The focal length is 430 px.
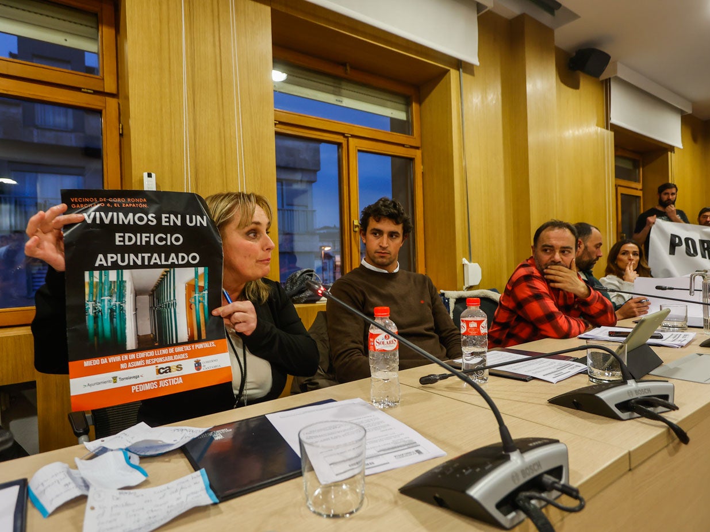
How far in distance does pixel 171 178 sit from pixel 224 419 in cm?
148

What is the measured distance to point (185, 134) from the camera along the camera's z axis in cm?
206

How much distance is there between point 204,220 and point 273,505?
0.63 metres

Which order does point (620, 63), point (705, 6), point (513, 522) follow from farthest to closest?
point (620, 63)
point (705, 6)
point (513, 522)

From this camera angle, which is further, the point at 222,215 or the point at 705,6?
the point at 705,6

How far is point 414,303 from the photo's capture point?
2.03m

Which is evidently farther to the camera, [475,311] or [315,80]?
[315,80]

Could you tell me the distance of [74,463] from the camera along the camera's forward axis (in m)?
0.71

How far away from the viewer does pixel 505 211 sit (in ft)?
12.0

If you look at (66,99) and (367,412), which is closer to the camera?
(367,412)

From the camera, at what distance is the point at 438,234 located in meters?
3.40

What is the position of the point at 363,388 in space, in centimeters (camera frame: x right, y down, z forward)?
(2, 32, 111)

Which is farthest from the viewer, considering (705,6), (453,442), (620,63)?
(620,63)

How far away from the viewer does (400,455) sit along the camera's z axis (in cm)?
72

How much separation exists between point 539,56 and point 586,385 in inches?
137

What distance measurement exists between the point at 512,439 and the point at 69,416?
1179mm

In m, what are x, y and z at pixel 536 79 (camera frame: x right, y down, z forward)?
(1.52, -1.57, 3.65)

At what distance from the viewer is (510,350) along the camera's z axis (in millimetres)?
1514

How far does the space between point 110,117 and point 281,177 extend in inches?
41.8

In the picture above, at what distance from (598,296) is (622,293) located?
1.02 m

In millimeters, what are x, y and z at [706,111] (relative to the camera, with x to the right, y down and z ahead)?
(4837, -2137, 6083)

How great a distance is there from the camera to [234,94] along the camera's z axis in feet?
7.32

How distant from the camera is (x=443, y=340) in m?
2.10
